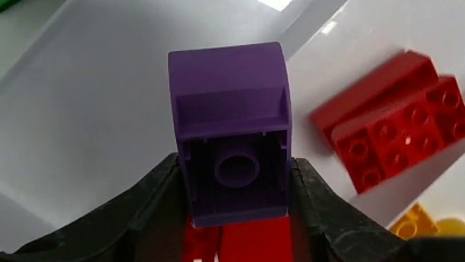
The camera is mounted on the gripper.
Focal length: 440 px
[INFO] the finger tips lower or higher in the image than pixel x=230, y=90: Lower.
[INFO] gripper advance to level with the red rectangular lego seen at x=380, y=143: 1.5 inches.
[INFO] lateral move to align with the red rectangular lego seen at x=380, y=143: 2.5 inches to the right.
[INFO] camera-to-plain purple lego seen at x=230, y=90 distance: 4.6 inches.
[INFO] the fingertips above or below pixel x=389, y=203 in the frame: Above.
